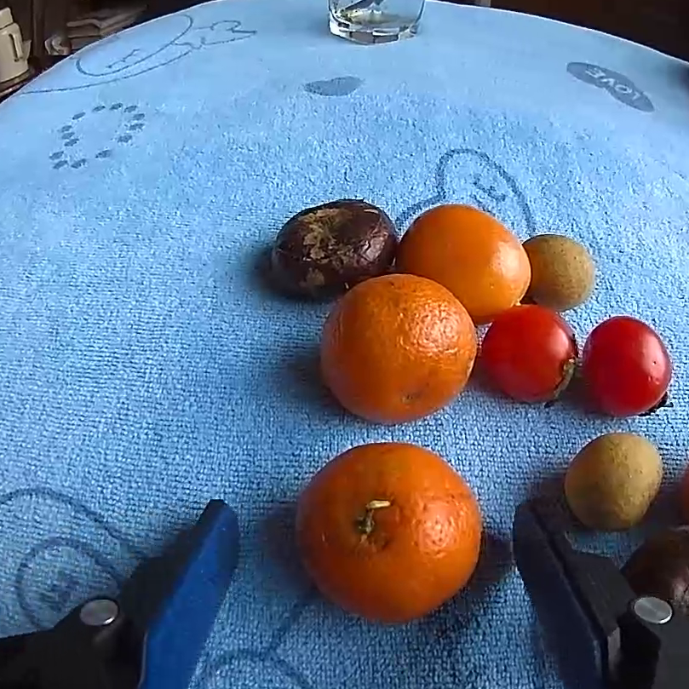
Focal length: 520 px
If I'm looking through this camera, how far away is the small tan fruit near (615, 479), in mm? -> Relative to the camera, the small tan fruit near (615, 479) sits at a depth of 114 mm.
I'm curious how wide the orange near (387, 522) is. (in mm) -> The breadth of the orange near (387, 522) is about 36 mm.
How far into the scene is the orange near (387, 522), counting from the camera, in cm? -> The estimated depth of the orange near (387, 522) from the camera is 9.4 cm.
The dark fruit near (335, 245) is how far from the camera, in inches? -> The dark fruit near (335, 245) lies at roughly 6.0 in from the camera.
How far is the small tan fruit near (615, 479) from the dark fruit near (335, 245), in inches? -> From the small tan fruit near (615, 479) to the dark fruit near (335, 245) it is 4.0 in.
